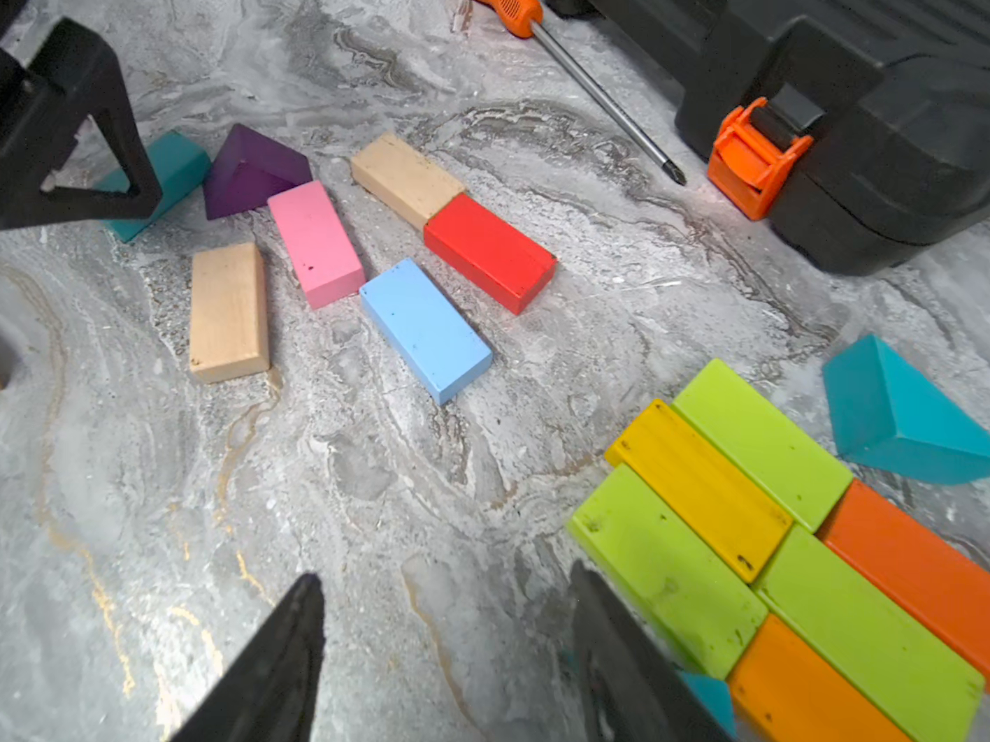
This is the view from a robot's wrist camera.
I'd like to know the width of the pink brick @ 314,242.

approx. 2.8 centimeters

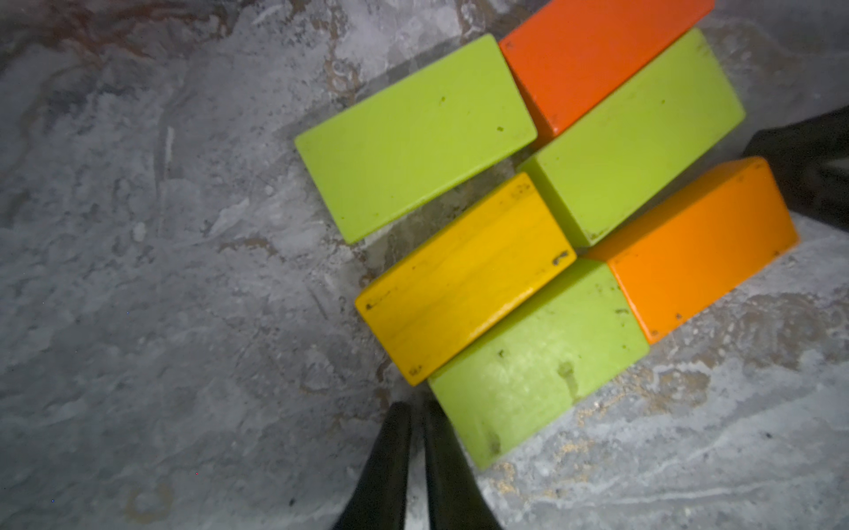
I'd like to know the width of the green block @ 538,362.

approx. 3.0 centimeters

